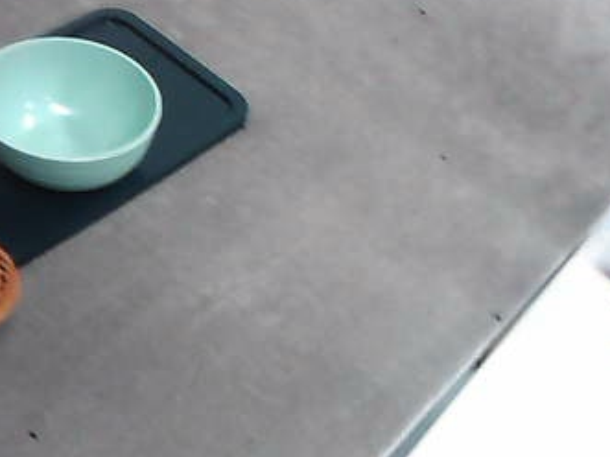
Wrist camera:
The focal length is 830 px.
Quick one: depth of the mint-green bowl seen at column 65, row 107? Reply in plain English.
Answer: The mint-green bowl seen at column 65, row 107 appears at a camera distance of 61.7cm.
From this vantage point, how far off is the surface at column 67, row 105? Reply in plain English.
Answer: The surface at column 67, row 105 sits 61.7cm from the camera.
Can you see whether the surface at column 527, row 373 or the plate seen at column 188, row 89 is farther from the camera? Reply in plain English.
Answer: Comparing the plate seen at column 188, row 89 and the surface at column 527, row 373, the more distant object is the plate seen at column 188, row 89.
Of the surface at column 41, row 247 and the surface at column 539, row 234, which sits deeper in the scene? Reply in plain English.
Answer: Looking at the surface at column 41, row 247 and the surface at column 539, row 234, the one further back is the surface at column 539, row 234.
